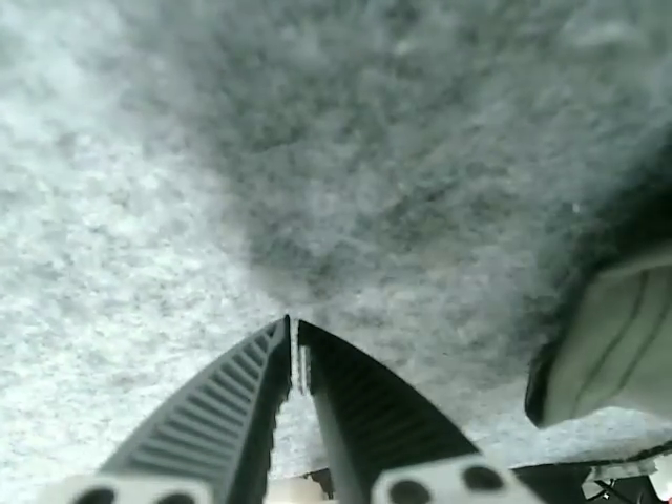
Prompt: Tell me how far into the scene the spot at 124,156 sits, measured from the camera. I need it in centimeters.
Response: It's 9.5 cm away.

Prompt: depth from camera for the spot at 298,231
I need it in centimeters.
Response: About 11.5 cm.

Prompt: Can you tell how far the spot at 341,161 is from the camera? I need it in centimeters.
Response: It's roughly 10.0 cm from the lens.

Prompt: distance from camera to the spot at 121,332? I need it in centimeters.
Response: Estimated at 14.4 cm.

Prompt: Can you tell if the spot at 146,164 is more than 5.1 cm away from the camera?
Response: Yes.

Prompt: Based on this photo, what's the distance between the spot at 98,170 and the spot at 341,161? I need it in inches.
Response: Around 1.9 in.

